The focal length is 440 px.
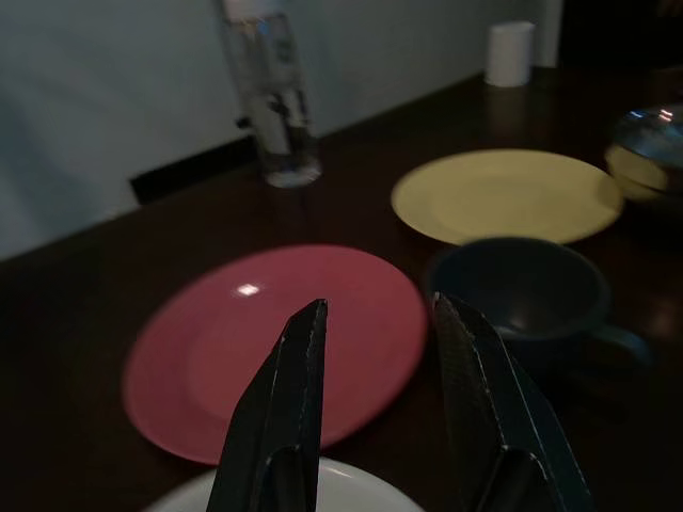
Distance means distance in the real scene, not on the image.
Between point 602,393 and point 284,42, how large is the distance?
1.432ft

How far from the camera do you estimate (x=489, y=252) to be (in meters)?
0.27

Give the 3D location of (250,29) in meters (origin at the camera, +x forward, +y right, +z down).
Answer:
(0.447, -0.105, -0.232)

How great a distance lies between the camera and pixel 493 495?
69 millimetres

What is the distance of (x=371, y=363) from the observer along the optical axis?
0.26m

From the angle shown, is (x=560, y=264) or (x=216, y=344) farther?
(x=216, y=344)

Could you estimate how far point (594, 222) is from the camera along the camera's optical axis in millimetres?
349

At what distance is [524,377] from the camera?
76 millimetres

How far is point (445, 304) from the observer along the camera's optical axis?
100 millimetres

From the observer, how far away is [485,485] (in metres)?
0.07

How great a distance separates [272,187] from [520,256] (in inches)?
14.14

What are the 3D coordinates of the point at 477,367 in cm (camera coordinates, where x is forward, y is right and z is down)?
(7.9, 2.3, 2.1)

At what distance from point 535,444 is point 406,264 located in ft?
0.96

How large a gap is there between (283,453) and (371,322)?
23.3 centimetres

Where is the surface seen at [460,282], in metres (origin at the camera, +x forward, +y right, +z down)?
(0.268, 0.068, 0.019)

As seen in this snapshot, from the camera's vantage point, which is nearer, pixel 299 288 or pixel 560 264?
pixel 560 264

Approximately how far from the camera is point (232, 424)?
72 millimetres

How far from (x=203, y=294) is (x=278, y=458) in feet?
0.98

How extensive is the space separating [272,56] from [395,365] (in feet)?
1.20

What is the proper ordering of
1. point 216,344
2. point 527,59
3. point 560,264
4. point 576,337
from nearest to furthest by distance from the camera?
point 576,337
point 560,264
point 216,344
point 527,59

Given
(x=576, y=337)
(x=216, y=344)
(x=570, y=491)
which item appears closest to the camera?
(x=570, y=491)

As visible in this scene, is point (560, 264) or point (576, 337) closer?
point (576, 337)

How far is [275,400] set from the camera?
73 millimetres
